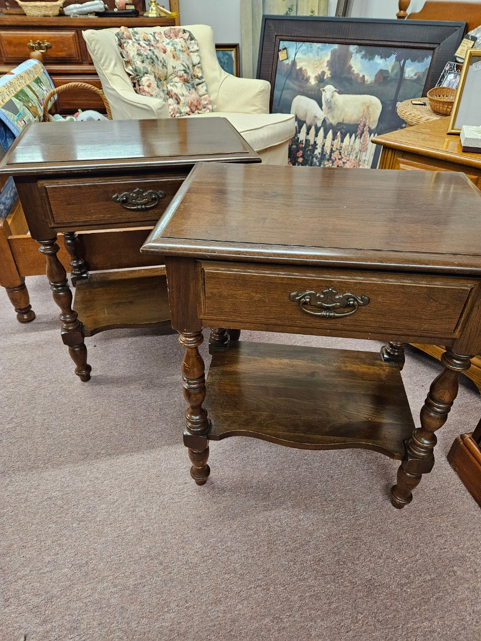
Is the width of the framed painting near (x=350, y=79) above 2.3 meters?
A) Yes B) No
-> B) No
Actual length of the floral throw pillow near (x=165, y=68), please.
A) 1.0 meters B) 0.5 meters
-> B) 0.5 meters
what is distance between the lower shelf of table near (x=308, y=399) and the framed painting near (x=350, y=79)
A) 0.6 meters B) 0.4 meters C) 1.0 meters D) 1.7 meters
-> D) 1.7 meters
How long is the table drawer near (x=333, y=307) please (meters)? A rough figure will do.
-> 0.5 meters.
